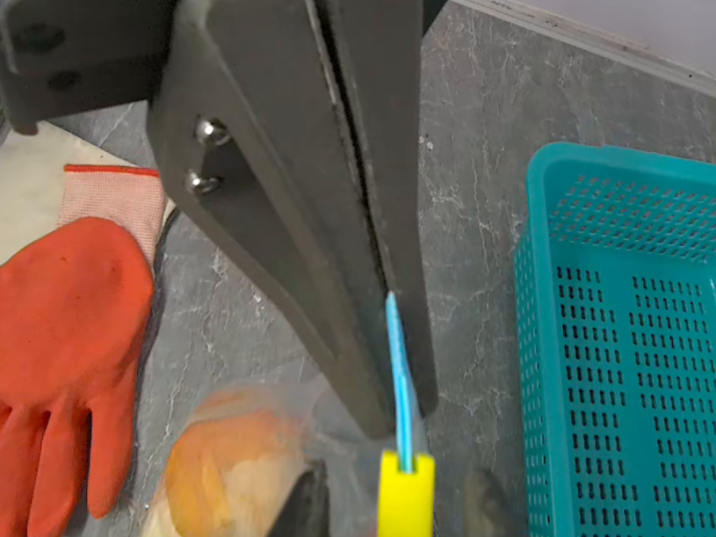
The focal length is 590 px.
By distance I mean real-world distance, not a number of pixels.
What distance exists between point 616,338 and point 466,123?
0.697 feet

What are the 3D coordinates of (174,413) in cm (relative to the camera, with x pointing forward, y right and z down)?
(41.0, -11.7, 8.4)

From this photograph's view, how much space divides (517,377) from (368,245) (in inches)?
15.12

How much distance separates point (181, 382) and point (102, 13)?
34.9 cm

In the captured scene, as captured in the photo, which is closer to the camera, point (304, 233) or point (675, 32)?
point (304, 233)

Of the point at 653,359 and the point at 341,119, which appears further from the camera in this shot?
the point at 653,359

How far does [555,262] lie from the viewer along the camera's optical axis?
0.496m

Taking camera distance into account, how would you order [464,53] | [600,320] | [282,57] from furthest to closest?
[464,53] > [600,320] > [282,57]

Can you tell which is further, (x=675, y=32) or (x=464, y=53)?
(x=675, y=32)

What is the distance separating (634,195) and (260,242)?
15.29 inches

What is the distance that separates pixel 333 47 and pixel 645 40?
25.23 inches

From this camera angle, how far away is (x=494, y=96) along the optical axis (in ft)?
1.770

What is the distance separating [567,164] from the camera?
0.409m

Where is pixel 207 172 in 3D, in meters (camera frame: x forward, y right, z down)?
(0.129, -0.032, -0.020)

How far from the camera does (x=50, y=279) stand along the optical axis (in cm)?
39.1

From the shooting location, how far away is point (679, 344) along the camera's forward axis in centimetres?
49.7

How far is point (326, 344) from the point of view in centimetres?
12.4

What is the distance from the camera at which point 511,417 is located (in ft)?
1.491

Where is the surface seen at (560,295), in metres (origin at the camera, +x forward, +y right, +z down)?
(0.489, 0.170, 0.018)

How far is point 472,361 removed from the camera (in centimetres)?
46.1

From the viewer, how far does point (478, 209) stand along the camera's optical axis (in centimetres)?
50.0

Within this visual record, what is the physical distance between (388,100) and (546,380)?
0.935 feet

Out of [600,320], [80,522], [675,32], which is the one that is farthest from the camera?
[675,32]
